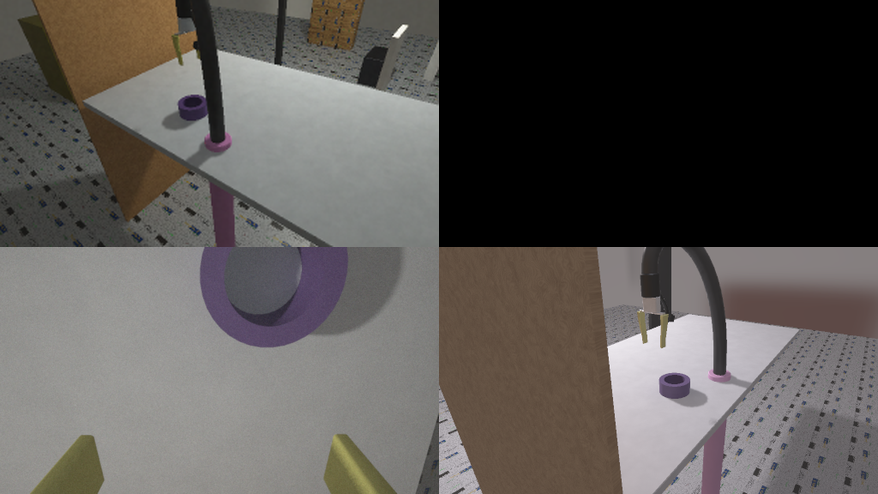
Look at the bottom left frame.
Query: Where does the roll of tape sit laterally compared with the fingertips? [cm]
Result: right: 6.5
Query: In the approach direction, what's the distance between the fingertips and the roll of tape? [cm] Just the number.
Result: 14.7
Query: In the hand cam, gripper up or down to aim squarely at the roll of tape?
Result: up
